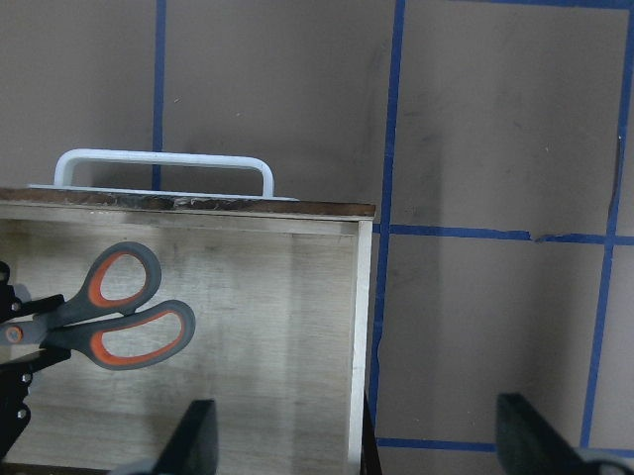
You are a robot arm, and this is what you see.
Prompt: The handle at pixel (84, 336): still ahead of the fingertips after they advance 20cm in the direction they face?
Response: No.

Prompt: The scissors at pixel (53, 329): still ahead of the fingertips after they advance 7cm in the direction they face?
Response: Yes.

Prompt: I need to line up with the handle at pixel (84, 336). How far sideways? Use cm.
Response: 16.5cm to the left or so.

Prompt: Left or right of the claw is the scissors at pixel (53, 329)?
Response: Pretty sure it's left.

